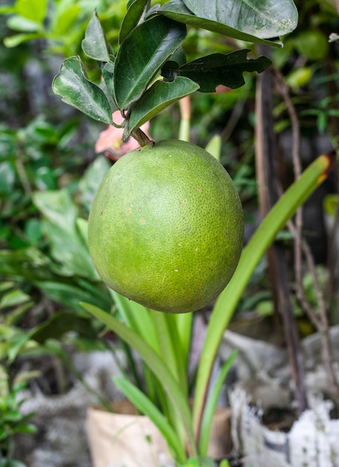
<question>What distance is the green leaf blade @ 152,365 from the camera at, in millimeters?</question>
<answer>956mm</answer>
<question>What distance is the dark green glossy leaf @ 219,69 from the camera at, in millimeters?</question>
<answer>683mm</answer>
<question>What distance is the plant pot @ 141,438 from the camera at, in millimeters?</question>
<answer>1089mm</answer>
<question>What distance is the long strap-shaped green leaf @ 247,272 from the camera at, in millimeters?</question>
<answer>979mm</answer>
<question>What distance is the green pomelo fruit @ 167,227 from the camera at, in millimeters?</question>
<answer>633mm</answer>
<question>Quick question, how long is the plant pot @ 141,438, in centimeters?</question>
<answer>21.1cm</answer>
